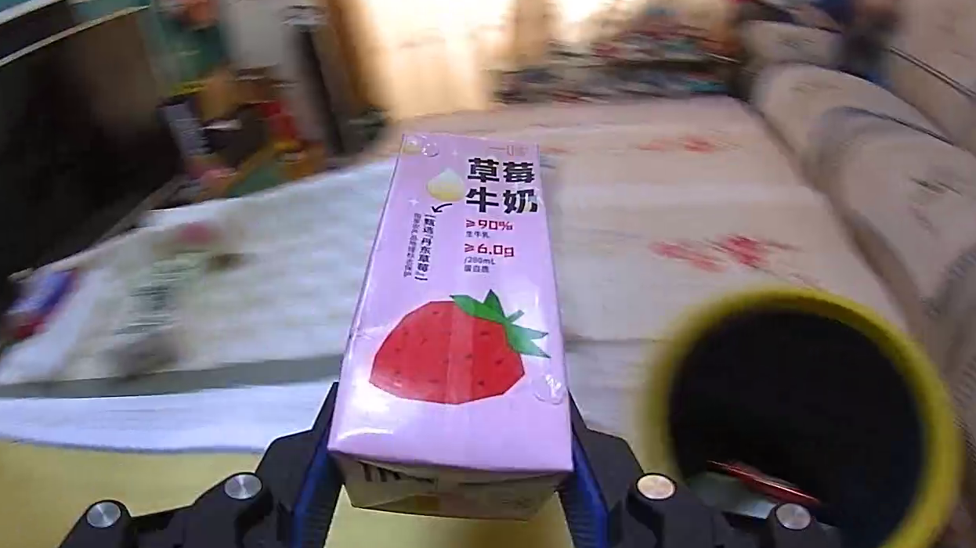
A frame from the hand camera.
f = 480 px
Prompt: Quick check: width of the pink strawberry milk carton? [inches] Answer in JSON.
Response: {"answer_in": 1.9}

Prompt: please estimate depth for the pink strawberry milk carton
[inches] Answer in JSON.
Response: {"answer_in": 3.8}

